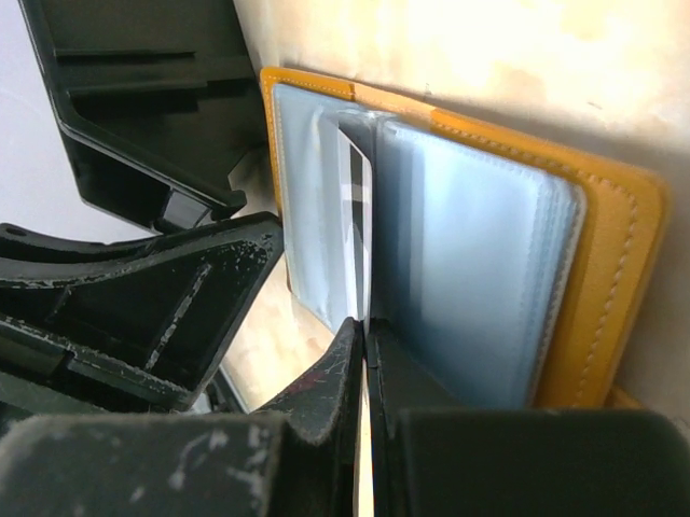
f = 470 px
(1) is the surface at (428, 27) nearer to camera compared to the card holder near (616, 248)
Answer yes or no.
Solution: no
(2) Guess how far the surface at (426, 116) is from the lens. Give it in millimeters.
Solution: 115
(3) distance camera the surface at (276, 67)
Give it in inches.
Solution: 7.1
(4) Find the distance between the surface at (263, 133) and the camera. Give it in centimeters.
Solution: 21.1
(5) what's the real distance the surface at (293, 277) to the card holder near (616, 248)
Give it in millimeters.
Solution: 156
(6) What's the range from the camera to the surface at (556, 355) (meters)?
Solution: 0.091
